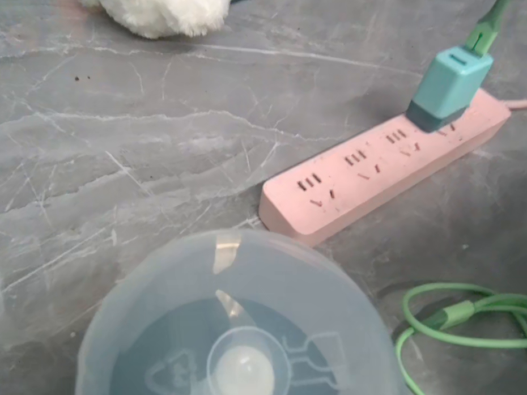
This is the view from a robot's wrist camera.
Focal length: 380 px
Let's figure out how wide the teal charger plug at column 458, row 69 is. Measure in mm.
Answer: ~41 millimetres
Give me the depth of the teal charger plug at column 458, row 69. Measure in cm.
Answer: ~25.1 centimetres
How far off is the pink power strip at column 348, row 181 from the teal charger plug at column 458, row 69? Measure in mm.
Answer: ~101 millimetres
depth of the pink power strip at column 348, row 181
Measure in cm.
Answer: ~25.0 centimetres
